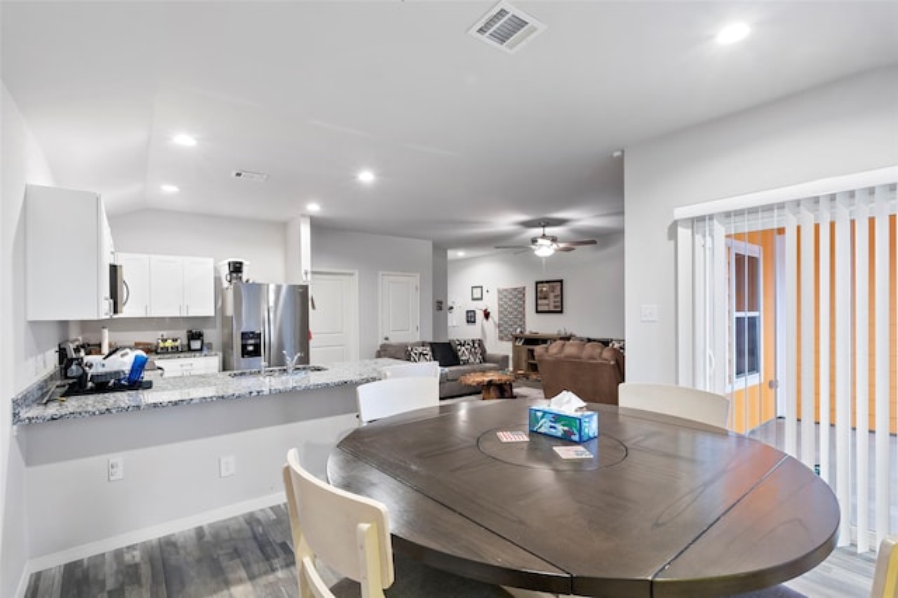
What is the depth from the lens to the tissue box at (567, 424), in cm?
159.9
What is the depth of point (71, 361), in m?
2.576
